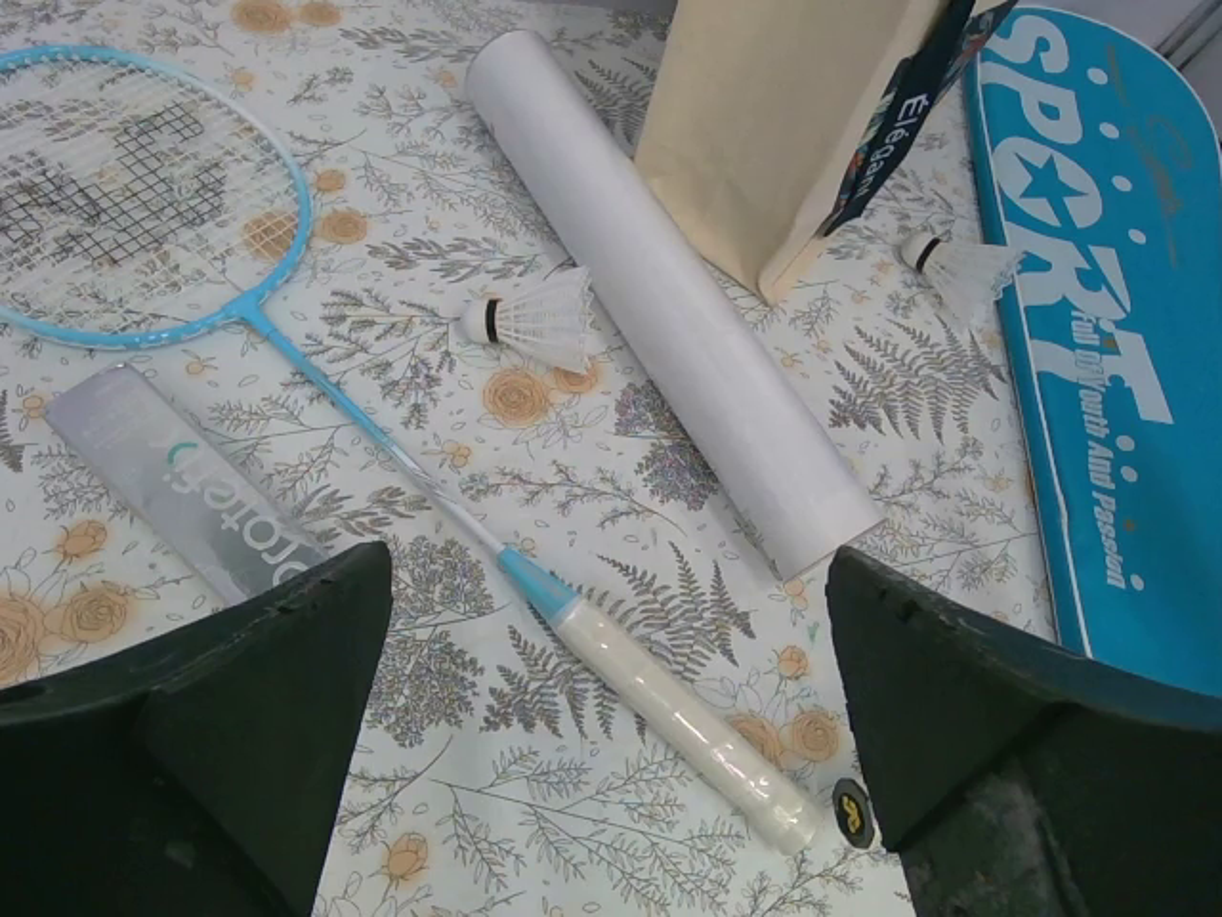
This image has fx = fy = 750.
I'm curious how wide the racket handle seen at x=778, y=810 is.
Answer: 0.025 metres
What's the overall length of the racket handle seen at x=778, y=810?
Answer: 0.160 metres
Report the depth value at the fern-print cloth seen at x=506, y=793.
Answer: 0.357 metres
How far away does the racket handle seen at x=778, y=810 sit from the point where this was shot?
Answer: 0.355 metres
